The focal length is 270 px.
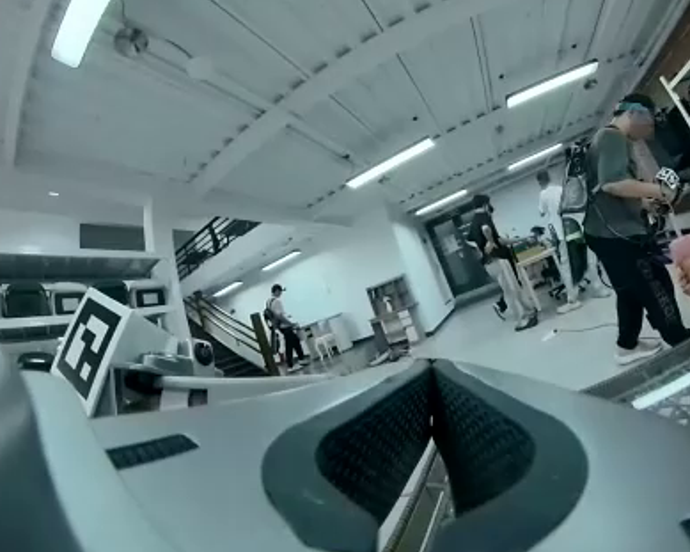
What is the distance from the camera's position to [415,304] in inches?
182.98

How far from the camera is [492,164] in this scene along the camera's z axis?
4279 millimetres

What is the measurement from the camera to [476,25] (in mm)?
1513

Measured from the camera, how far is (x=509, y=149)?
4083mm

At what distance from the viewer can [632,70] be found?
167.2 cm

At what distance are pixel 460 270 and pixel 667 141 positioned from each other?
13.865ft

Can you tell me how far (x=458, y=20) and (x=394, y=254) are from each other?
3731mm

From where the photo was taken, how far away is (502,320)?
353.0 centimetres

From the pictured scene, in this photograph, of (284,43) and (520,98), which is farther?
(520,98)

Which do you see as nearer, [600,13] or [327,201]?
[600,13]

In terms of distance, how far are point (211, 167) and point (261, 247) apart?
2492 mm

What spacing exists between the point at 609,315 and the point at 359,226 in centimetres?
410.7

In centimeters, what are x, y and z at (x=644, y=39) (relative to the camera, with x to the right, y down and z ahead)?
(371.5, -306.6, 115.3)

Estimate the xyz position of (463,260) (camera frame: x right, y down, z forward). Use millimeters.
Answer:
(2347, -273, 4991)

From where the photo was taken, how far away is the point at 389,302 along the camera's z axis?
16.067 feet

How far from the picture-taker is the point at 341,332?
16.981 ft

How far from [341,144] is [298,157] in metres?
0.546

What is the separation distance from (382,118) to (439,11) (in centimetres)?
143.2

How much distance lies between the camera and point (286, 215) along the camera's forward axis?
4.259 m

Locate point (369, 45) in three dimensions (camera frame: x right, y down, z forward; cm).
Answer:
(7.5, -179.0, 165.9)
